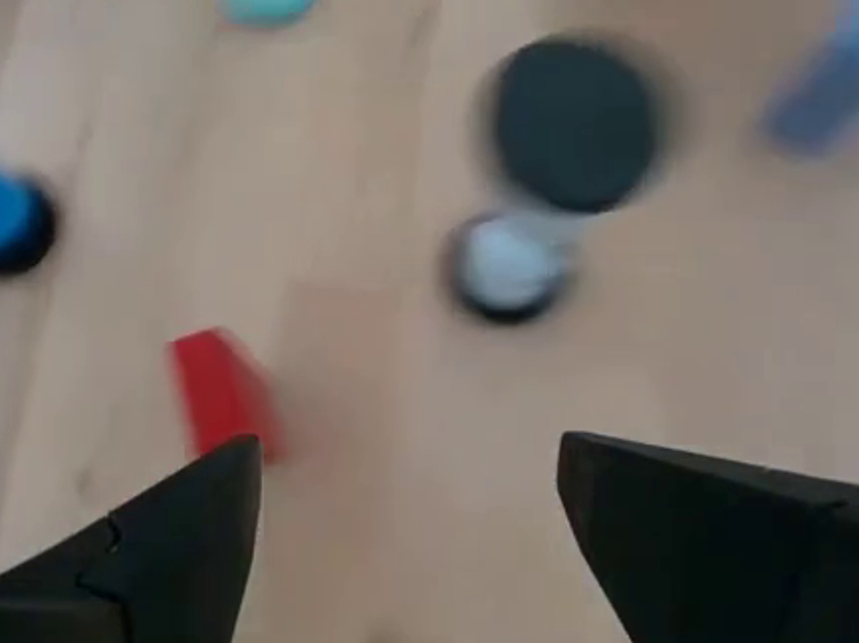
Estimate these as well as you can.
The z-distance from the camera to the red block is 182 mm.
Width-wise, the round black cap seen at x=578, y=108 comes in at 38 mm.
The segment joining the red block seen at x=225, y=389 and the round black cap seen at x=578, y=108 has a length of 116 mm.
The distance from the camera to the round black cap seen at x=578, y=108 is 152 mm.
